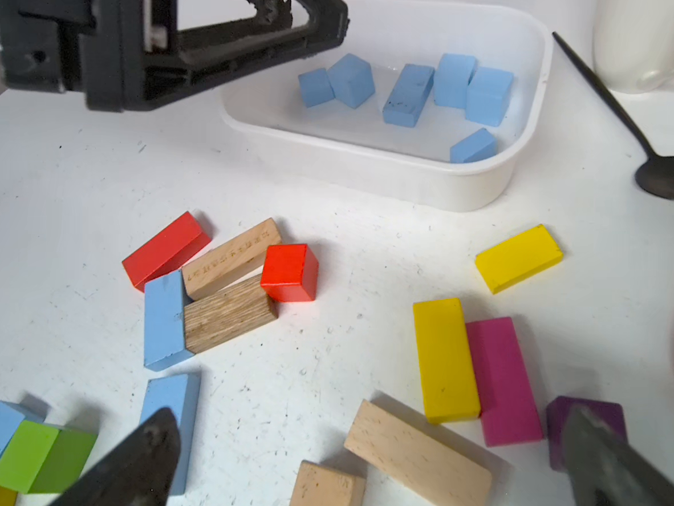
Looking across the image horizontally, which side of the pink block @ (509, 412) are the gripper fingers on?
left
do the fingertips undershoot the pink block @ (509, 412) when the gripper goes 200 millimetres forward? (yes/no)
no
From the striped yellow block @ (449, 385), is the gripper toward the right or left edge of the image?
left
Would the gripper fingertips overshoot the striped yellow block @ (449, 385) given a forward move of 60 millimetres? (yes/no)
no
